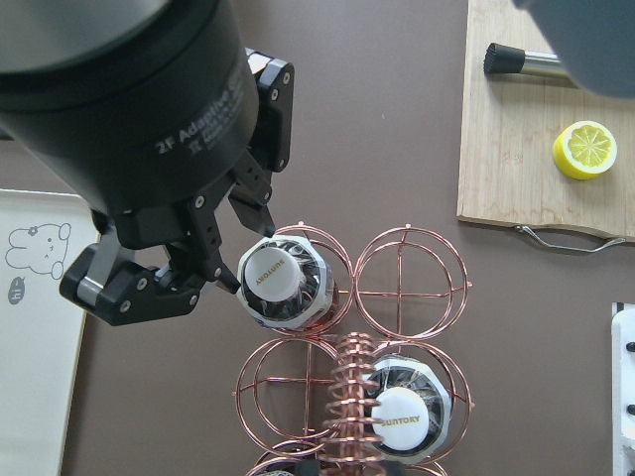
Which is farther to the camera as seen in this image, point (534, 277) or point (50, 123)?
point (534, 277)

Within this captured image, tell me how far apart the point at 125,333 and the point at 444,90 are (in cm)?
43.6

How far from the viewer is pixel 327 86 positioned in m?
0.529

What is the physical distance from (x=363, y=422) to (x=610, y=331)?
12.47 inches

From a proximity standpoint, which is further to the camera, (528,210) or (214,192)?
(528,210)

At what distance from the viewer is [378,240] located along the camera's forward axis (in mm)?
490

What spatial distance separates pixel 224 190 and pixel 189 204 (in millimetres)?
33

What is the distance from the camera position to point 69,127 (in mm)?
112

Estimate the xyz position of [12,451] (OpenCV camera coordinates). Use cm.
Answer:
(-29.2, 20.2, 43.7)

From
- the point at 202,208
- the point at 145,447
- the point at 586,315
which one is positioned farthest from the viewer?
the point at 586,315

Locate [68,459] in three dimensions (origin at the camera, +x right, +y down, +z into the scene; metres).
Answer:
(-0.238, 0.209, 0.438)

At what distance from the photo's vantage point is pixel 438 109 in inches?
20.65

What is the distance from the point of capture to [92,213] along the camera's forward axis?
0.174 metres

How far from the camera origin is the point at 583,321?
476 millimetres

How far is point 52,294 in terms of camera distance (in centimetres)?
47.0

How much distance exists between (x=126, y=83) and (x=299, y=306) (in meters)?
0.237

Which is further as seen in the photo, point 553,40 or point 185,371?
point 185,371

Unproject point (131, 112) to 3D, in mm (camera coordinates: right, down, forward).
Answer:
(-46, -32, 114)

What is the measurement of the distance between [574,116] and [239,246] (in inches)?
15.69

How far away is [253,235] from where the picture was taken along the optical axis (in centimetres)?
48.9

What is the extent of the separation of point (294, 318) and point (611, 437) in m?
0.359

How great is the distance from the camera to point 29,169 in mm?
500

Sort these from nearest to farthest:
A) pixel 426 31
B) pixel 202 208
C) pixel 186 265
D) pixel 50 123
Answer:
1. pixel 50 123
2. pixel 202 208
3. pixel 186 265
4. pixel 426 31
